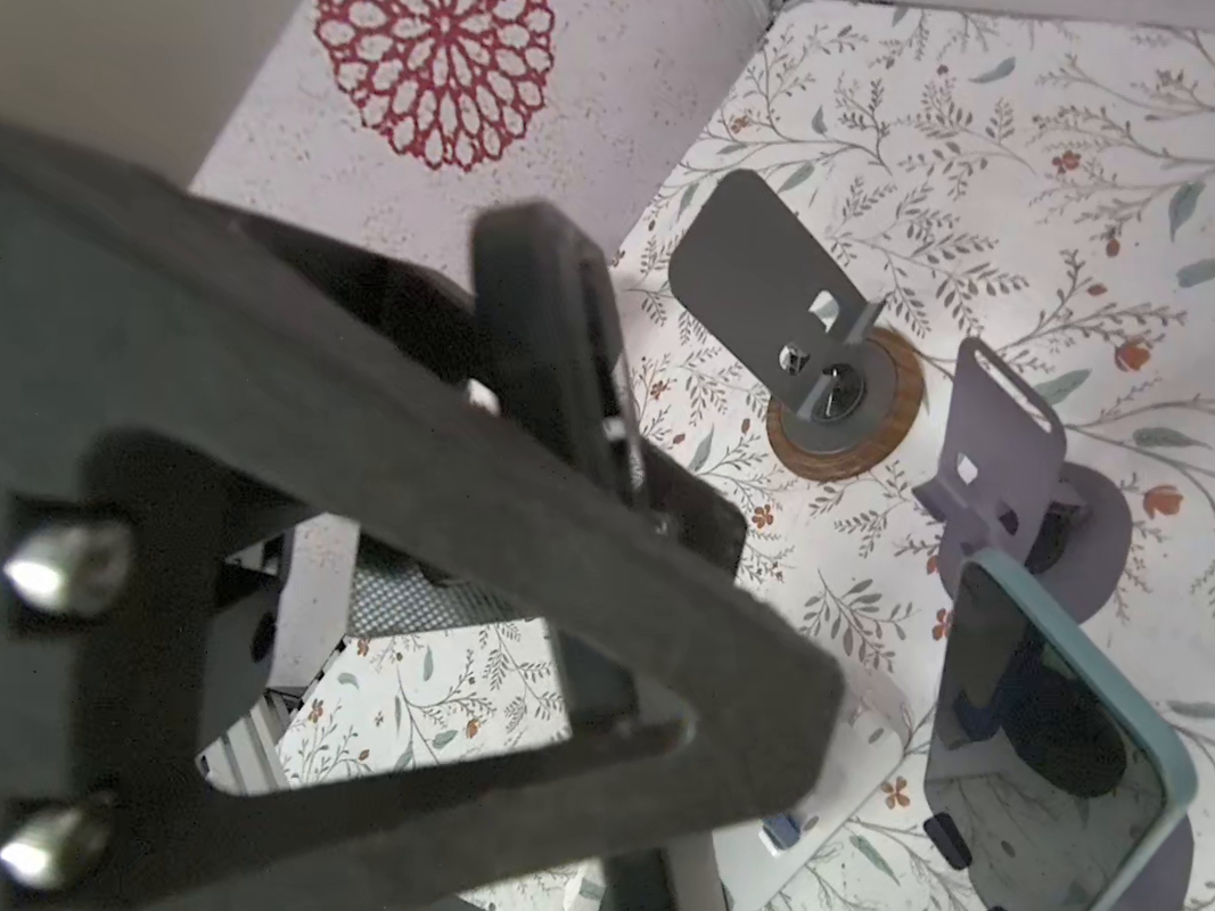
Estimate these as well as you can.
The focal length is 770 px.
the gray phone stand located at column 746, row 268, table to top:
132 mm.
